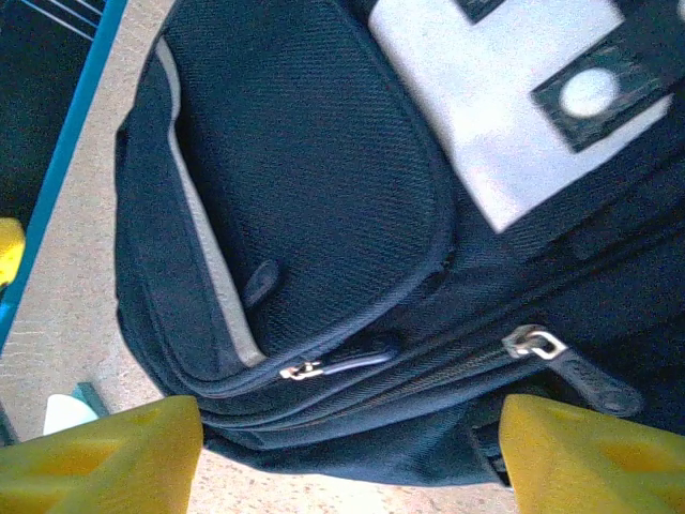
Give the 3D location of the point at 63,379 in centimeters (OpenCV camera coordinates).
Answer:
(-30.1, 12.7, 44.6)

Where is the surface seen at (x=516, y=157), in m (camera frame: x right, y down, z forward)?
(0.054, -0.032, 0.130)

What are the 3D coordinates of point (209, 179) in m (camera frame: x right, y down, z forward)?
(-0.069, -0.042, 0.213)

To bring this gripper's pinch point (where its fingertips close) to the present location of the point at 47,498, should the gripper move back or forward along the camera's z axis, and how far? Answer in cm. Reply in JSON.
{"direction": "back", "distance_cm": 3.5}

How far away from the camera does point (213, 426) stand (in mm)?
192

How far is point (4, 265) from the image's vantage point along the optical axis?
0.227m

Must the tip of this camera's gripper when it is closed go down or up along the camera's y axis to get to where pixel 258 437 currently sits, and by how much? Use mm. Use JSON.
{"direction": "down", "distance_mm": 43}

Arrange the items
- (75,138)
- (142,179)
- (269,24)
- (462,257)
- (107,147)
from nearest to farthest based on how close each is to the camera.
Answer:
(462,257) → (269,24) → (142,179) → (107,147) → (75,138)

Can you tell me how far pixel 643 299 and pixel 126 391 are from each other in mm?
399

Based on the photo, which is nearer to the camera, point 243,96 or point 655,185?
point 655,185

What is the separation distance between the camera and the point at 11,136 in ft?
1.824

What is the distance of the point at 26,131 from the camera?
0.565 m

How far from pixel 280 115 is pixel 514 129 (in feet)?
0.333

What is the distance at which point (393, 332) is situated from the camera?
0.493 ft

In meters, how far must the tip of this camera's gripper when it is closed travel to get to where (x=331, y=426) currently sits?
0.081

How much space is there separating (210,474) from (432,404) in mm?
227

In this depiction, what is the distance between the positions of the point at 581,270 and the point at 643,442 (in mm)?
62

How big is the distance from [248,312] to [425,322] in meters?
0.074

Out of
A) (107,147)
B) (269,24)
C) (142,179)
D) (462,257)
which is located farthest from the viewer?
(107,147)

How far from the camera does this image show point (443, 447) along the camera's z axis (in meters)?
0.154

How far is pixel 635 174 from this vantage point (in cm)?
11.2

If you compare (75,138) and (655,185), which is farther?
(75,138)

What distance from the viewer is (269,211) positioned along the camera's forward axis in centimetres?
18.4

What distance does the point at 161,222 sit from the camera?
0.216 m

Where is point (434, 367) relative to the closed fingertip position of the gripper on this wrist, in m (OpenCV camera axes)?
(0.028, 0.001, 0.046)

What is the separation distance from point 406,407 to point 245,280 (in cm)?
8.5

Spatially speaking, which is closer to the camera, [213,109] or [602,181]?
[602,181]
